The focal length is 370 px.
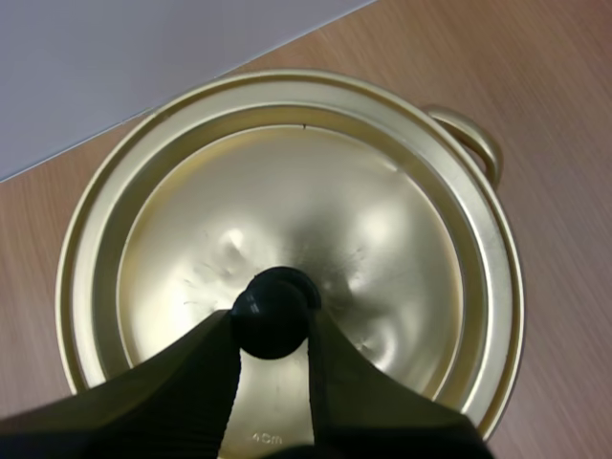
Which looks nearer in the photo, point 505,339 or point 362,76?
point 505,339

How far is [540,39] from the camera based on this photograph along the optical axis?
243 millimetres

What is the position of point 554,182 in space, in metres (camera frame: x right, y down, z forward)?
(0.149, -0.029, 0.228)

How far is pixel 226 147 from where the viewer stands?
0.526ft

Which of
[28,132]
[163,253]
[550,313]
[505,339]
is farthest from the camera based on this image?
[28,132]

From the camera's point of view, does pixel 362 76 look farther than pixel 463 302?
Yes

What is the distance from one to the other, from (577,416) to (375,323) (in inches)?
5.92

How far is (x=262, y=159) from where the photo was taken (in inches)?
6.24

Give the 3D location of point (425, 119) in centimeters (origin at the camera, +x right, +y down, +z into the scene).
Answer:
(4.4, -4.3, 14.5)

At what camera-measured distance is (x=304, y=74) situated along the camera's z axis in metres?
0.15

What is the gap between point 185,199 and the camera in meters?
0.16

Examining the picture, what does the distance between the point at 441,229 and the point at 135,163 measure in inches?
5.07

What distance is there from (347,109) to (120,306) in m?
0.13

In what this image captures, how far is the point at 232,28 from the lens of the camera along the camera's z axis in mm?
238

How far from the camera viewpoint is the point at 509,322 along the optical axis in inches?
5.42

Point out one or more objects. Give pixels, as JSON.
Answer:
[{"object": "black knob", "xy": [272, 312]}]

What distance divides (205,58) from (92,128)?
0.10m

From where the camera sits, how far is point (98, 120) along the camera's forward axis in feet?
0.88
